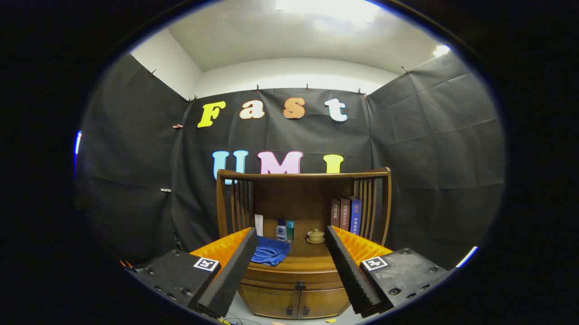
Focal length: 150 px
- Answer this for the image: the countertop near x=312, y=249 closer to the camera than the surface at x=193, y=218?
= Yes
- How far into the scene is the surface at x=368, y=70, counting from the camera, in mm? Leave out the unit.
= 1576
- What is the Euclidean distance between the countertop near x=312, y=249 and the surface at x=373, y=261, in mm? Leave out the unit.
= 622
